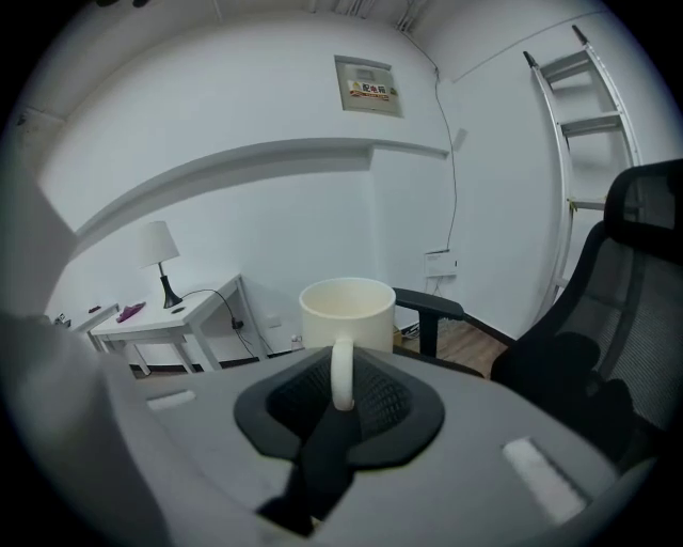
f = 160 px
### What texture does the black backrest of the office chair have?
Fine mesh

### Please estimate how far the spot at x=385, y=125 lies from the cream cup at x=346, y=312. No need to be exact. Tell me briefly.
It's about 117 cm.

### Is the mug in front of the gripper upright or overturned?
Upright

### camera to the cream cup at x=346, y=312 longer than camera to the spot at x=270, y=350? Return a boolean.
False

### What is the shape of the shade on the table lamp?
A tapered cylinder, narrower at the top

### In terms of distance to the camera, which is greater: the spot at x=380, y=158 or the spot at x=441, y=212? Tell me briefly.
Looks like the spot at x=441, y=212.

